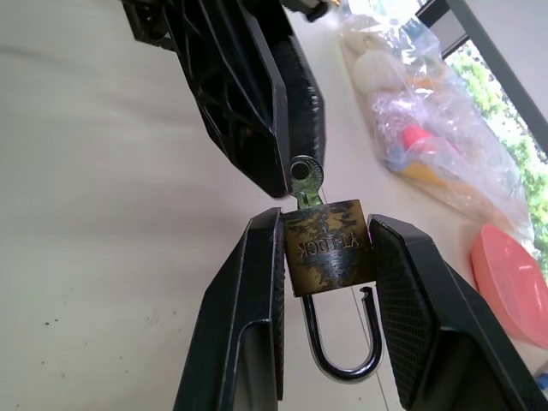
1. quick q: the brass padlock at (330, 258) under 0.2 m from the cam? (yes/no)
Yes
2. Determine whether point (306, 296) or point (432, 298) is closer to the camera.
point (432, 298)
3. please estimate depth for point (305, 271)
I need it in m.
0.094
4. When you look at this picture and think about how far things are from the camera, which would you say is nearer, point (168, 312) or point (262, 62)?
point (262, 62)
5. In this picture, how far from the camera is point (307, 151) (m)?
0.109
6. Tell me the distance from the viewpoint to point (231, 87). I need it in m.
0.096
